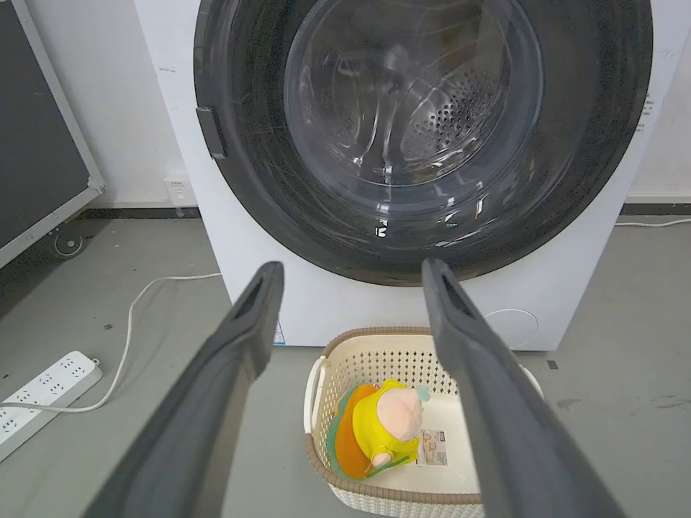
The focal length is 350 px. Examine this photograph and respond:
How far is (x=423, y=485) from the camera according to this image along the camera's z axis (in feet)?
1.674

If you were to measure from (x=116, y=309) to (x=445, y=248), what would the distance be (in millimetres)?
833

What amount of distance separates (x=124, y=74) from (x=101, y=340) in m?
0.701

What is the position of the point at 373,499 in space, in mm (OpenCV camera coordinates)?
(31, 280, 406)

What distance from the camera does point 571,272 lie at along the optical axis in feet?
1.731

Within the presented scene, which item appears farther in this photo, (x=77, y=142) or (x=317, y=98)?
(x=77, y=142)

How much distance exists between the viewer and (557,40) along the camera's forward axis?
1.114ft

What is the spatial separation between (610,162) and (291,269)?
0.457m

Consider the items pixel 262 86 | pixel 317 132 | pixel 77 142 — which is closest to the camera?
pixel 262 86

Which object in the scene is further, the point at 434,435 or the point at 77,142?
the point at 77,142

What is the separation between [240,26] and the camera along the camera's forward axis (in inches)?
14.09

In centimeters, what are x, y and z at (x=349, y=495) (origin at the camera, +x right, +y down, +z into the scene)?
(0.4, 28.3, 42.0)

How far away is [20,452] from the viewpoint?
61.7 centimetres

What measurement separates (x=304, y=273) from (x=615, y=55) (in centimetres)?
48.4

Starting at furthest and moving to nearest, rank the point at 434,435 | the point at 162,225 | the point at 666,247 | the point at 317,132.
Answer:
the point at 162,225 > the point at 666,247 > the point at 434,435 > the point at 317,132

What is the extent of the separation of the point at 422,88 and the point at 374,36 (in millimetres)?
83

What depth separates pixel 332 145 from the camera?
480 mm

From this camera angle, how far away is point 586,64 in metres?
0.331

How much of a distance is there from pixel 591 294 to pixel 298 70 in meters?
0.799

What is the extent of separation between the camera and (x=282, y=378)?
2.255 ft

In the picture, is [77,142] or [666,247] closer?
[666,247]

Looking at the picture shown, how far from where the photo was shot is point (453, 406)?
602 mm

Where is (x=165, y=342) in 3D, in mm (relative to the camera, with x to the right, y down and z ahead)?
(-398, 185, 791)
